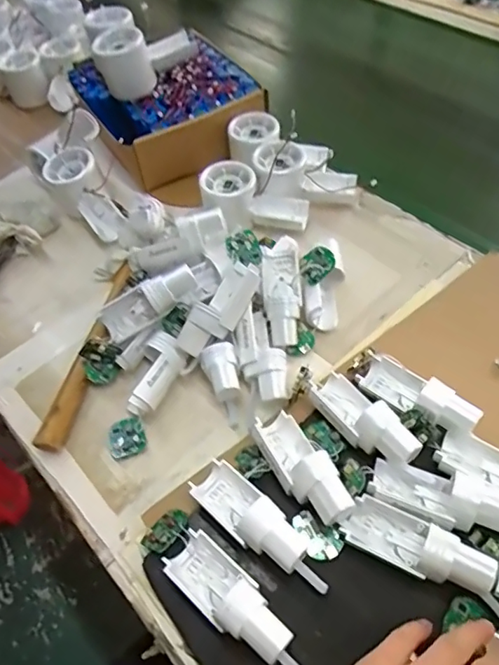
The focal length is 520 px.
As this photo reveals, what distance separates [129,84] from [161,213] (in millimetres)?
195

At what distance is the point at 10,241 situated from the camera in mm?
559

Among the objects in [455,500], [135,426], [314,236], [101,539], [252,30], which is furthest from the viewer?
[252,30]

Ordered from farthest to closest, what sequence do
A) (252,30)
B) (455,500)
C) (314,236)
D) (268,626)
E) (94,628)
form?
(252,30)
(94,628)
(314,236)
(455,500)
(268,626)

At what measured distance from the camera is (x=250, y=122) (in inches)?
23.81

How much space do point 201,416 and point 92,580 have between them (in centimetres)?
77.2

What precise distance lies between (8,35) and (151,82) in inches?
12.73

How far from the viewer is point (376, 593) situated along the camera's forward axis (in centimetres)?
33.7

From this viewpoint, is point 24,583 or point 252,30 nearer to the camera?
point 24,583

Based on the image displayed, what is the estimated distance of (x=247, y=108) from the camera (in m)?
0.61

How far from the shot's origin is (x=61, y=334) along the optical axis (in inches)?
19.91

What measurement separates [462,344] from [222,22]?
3.811ft

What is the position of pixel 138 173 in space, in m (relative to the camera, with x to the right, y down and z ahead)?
(-0.127, -0.182, 0.596)

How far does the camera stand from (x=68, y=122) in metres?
0.57

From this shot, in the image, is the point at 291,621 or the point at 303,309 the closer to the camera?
the point at 291,621

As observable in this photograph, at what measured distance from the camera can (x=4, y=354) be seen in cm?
49.5

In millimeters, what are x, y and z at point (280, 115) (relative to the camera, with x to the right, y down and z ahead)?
(74, -516, 1239)

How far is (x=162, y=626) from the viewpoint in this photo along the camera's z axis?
345 mm

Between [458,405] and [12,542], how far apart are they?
1.05 m

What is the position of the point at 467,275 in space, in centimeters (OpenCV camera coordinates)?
(20.8, -5.4, 49.6)

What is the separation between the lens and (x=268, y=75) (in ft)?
3.96

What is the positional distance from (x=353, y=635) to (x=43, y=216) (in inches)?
19.46
